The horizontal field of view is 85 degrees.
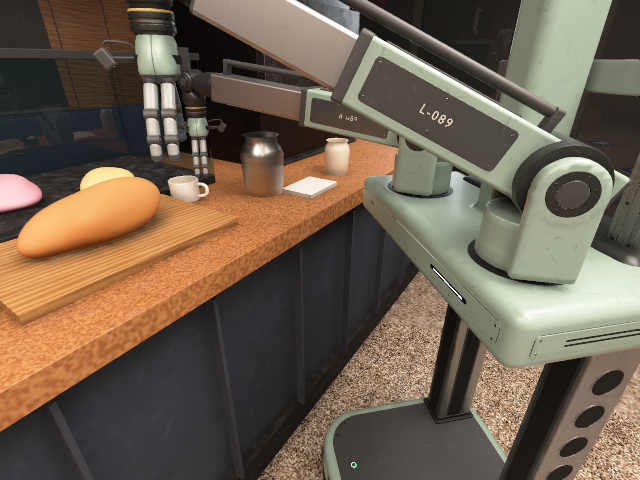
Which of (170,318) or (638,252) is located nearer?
(638,252)

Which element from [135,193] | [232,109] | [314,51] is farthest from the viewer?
[232,109]

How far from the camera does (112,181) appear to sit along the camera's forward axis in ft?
2.66

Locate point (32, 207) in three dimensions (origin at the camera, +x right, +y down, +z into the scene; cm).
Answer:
(-80.5, -9.1, 98.1)

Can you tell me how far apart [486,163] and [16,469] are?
90.2 centimetres

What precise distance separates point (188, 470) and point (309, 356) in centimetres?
60.1

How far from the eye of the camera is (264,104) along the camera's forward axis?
888 millimetres

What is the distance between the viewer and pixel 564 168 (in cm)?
38.7

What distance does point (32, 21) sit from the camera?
1.83 metres

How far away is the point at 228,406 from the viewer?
0.99 metres

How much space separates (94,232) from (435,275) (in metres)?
0.70

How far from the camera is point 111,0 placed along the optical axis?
6.887ft

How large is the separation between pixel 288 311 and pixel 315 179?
48.5cm

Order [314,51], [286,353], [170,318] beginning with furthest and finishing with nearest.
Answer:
1. [286,353]
2. [170,318]
3. [314,51]

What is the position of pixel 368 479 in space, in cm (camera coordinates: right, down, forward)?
(14.3, 70.6, 103.4)

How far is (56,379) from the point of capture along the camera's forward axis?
527 mm

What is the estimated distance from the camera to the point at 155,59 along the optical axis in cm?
47.3

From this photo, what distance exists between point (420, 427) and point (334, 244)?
0.71m

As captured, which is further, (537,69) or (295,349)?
(295,349)

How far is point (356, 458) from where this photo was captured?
1.09 meters

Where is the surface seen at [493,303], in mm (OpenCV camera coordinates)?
(222, 81, 449)

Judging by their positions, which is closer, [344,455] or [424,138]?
[424,138]

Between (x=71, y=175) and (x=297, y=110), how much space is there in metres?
0.93
